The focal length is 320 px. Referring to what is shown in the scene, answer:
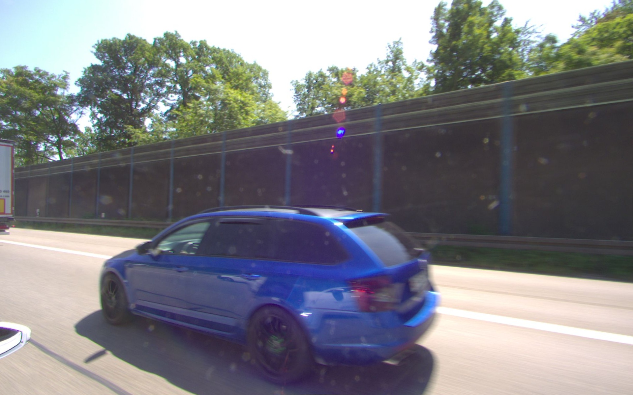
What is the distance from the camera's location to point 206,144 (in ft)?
54.5

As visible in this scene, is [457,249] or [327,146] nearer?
[457,249]

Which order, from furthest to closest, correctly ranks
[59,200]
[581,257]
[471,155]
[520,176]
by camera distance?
[59,200], [471,155], [520,176], [581,257]

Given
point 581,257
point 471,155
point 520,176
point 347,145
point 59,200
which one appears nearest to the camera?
point 581,257

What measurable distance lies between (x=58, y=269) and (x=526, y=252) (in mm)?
11722

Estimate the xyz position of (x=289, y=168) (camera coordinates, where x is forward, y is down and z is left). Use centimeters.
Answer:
(1377, -144, 115)

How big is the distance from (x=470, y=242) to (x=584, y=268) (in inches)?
97.7

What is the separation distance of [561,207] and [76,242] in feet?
56.1

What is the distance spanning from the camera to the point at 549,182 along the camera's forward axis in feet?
29.3

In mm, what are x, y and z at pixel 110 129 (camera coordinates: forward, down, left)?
(46867, -10263, 29833)

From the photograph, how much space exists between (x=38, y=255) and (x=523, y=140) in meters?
14.7

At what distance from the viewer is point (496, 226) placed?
9.57 metres

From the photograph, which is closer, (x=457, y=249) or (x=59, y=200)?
(x=457, y=249)

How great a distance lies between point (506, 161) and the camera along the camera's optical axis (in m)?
9.53

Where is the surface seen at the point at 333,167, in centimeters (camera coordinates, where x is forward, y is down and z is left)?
(1249, -133, -65)

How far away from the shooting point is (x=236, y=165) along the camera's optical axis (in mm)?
15304

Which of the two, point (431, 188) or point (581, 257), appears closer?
point (581, 257)

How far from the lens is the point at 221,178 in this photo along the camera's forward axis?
52.0ft

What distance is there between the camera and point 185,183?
17245 mm

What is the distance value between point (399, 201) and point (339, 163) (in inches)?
107

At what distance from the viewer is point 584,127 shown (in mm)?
8562

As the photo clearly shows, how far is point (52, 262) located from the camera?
858 centimetres

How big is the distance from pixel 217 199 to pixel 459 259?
37.4ft
